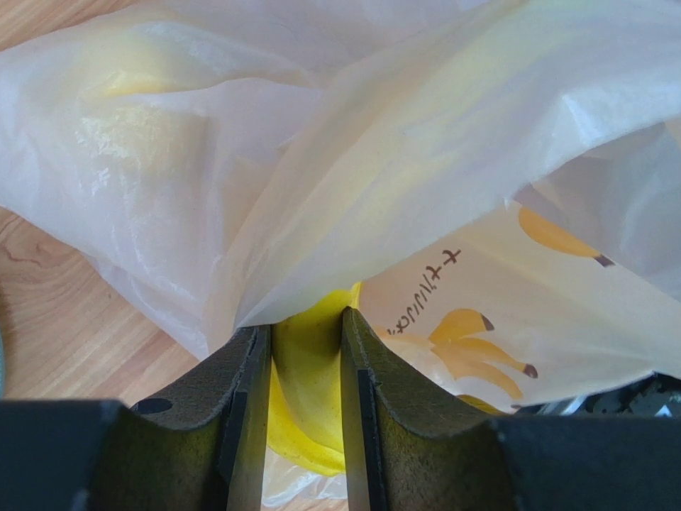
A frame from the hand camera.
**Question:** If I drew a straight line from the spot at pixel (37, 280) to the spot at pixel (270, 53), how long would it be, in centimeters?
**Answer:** 20.2 centimetres

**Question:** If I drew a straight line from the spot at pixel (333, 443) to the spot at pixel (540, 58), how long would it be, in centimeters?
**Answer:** 13.4 centimetres

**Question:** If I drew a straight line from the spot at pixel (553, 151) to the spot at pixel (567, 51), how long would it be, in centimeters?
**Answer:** 3.0 centimetres

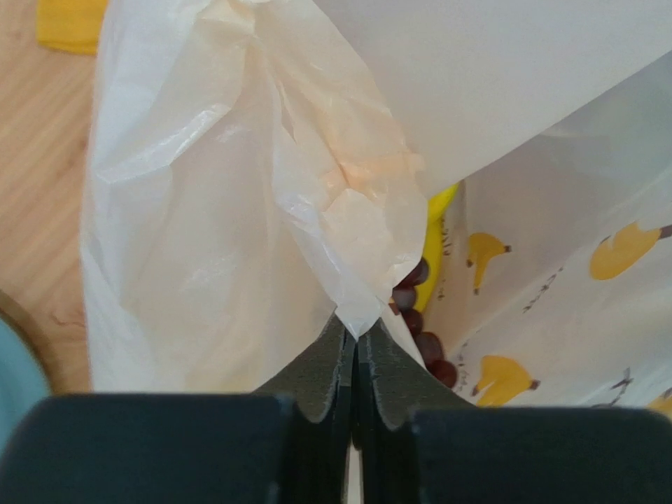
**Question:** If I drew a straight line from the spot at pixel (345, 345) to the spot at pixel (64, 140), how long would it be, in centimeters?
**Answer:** 34.3 centimetres

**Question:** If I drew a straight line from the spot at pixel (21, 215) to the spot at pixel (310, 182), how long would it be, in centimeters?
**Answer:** 32.8 centimetres

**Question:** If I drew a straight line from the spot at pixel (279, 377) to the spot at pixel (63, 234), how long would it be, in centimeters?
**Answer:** 33.1 centimetres

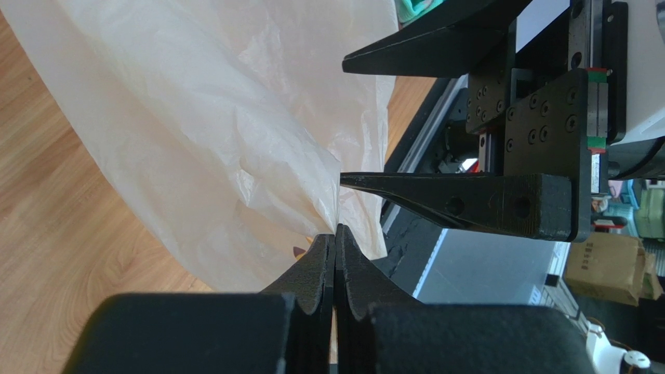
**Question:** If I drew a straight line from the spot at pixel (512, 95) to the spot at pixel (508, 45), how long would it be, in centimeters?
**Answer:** 2.5 centimetres

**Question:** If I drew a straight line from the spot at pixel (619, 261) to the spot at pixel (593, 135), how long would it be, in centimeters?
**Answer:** 357.1 centimetres

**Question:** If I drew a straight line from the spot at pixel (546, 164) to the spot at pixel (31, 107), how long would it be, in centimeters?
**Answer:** 32.9 centimetres

